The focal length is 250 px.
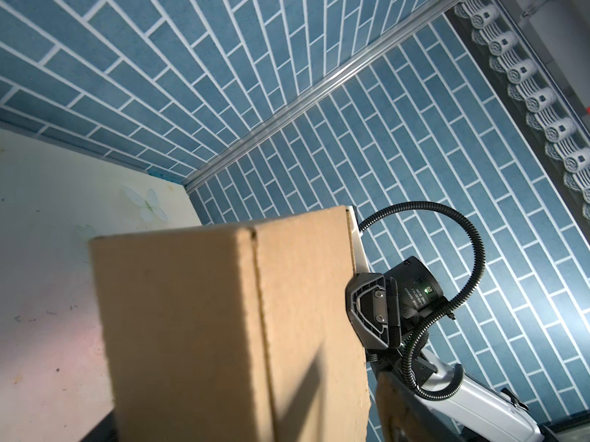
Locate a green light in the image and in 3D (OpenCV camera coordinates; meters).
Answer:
[428, 289], at (0.156, 0.078, 0.311)

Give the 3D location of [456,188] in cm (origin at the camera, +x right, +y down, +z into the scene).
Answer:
(41.5, -7.5, 71.1)

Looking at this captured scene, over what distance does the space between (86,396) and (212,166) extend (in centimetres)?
64.4

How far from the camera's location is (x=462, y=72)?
0.73 meters

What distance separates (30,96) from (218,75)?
11.55 inches

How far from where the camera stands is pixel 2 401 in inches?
6.91

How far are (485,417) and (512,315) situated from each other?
0.44 meters

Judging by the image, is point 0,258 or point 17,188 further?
point 17,188

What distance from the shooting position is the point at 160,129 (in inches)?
20.72

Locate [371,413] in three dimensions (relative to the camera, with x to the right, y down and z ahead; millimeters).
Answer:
(208, 494, 673)

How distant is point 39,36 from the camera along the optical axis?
0.912 feet

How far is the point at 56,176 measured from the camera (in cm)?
34.1

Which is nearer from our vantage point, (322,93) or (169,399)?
(169,399)

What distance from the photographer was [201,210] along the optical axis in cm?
79.6

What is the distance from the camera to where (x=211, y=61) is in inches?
17.89

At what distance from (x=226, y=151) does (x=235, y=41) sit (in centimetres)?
35.3

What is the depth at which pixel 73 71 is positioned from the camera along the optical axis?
329 mm

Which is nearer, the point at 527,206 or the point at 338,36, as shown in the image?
the point at 338,36

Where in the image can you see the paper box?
[228,325]
